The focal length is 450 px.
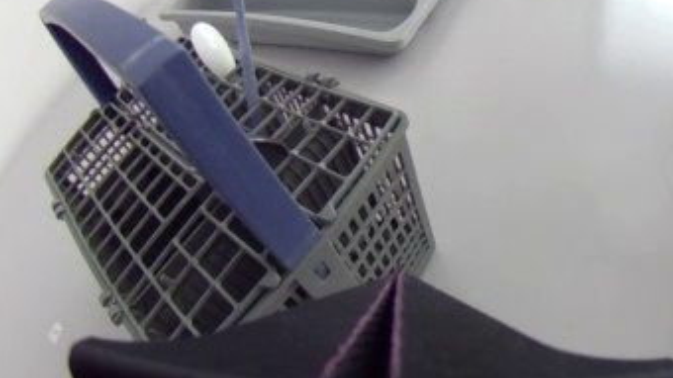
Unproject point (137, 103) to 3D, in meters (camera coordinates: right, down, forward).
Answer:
(-0.134, -0.054, 0.274)

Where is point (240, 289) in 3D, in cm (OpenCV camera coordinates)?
(-3.9, 4.0, 17.2)

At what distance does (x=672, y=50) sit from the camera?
1.013ft

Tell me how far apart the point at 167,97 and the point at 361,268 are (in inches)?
4.83

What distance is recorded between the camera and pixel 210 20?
0.489 m

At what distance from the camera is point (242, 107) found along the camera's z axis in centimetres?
23.6

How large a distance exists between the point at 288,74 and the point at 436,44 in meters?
0.221

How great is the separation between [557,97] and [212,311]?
0.296 meters

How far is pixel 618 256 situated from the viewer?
233 mm

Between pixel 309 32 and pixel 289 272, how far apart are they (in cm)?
31.1

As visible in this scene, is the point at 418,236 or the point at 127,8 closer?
the point at 418,236

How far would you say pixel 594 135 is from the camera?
0.289 meters

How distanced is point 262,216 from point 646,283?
223 mm

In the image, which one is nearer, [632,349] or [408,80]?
[632,349]

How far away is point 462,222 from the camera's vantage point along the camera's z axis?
28.7 centimetres

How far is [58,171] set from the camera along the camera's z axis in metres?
0.271

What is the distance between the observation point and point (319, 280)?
0.583 ft

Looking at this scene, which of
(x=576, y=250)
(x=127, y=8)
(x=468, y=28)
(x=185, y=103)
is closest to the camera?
(x=185, y=103)

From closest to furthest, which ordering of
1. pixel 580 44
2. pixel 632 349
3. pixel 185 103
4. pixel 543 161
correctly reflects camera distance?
pixel 185 103, pixel 632 349, pixel 543 161, pixel 580 44

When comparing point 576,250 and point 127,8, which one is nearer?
point 576,250

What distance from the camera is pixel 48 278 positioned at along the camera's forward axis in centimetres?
39.4

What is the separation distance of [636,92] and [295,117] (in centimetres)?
27.7

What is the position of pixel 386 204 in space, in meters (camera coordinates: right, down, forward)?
(0.023, 0.007, 0.204)
